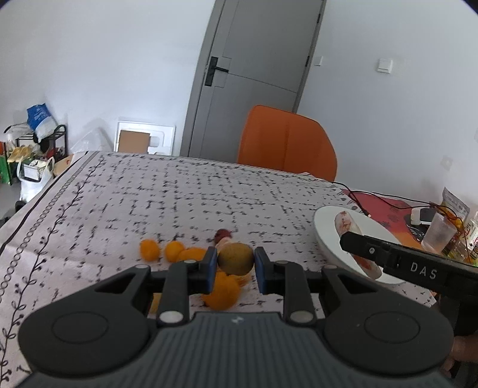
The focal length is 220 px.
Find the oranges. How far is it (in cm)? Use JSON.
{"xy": [176, 250], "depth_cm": 24.1}
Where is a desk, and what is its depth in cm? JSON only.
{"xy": [179, 194], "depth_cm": 37.7}
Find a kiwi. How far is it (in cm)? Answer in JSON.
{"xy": [235, 258], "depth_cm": 13.1}
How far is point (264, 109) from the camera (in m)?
0.799
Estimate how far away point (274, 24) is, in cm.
133.2
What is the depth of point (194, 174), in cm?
46.4
